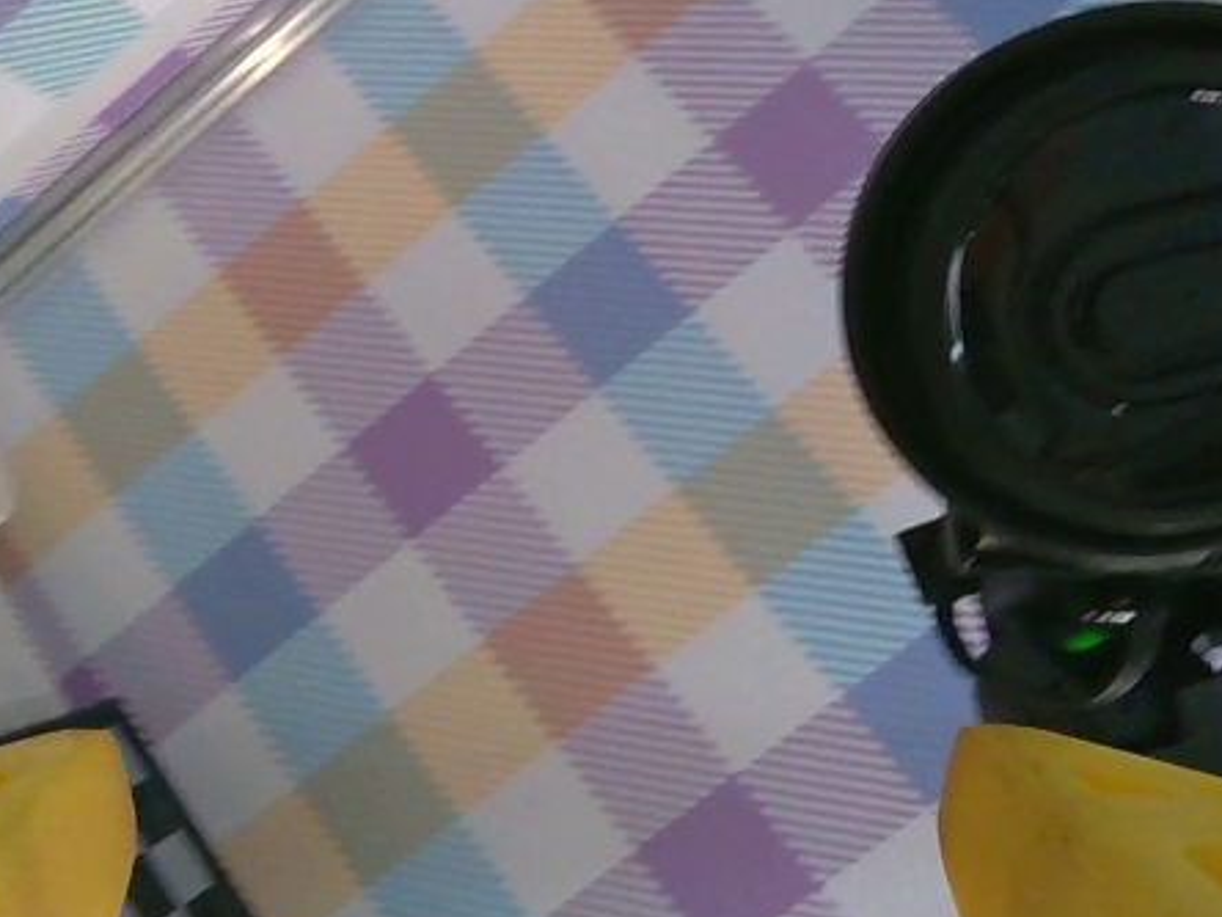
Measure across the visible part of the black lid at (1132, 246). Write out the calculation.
Real size ≈ 8.7 cm
Opposite edges: (1132, 6), (1132, 560)
Size in the image = 560 − 6 = 554 px
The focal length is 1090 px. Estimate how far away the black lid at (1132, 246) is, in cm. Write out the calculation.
Distance from the camera = focal length × real size ÷ size in the image = 1090 × 8.7 ÷ 554 = 17.1 cm
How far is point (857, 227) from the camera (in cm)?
18.2
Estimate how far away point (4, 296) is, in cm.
87.5
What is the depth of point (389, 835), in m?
0.768
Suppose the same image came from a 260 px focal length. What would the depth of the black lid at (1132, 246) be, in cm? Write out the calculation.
Distance from the camera = focal length × real size ÷ size in the image = 260 × 8.7 ÷ 554 = 4.1 cm
